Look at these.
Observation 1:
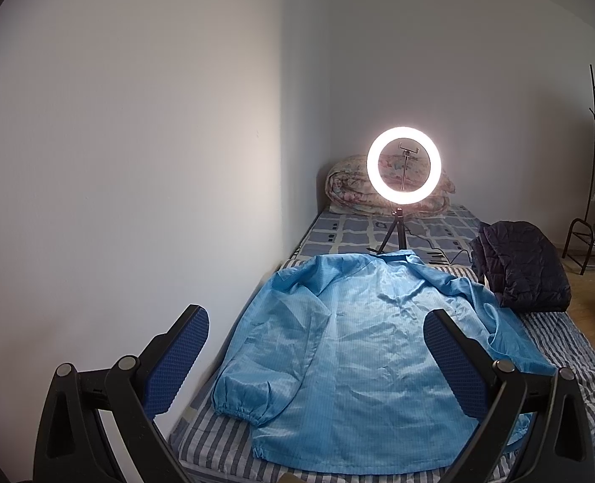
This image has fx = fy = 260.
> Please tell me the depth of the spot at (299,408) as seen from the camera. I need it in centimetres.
39.0 centimeters
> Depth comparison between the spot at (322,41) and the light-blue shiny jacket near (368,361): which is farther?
the spot at (322,41)
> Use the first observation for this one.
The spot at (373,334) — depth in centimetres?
56.8 centimeters
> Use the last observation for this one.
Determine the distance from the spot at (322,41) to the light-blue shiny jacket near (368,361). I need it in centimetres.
166.2 centimeters
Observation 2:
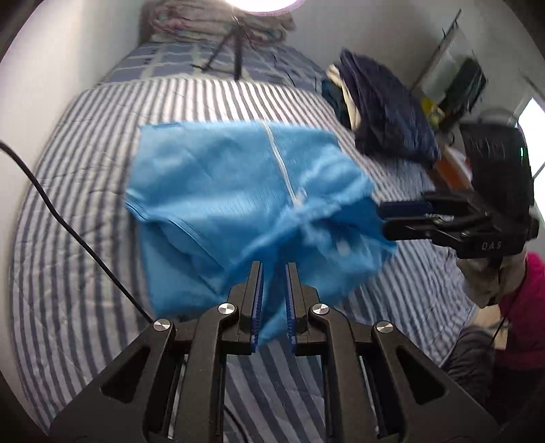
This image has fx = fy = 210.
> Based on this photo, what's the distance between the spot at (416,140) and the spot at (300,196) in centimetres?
40.0 centimeters
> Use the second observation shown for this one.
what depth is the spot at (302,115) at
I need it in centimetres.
45.0 centimeters
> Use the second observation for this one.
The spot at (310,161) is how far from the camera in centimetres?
28.4 centimeters
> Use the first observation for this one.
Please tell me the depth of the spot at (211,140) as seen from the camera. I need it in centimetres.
45.8 centimeters
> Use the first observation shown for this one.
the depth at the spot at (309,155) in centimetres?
122.3 centimeters
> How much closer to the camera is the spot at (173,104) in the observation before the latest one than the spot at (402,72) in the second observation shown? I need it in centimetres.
121.4 centimeters
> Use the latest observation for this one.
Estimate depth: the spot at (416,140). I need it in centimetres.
40.4 centimeters
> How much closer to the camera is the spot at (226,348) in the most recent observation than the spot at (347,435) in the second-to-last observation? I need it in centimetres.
28.0 centimeters
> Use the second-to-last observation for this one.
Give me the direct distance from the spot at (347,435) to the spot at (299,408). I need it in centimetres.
9.7 centimeters
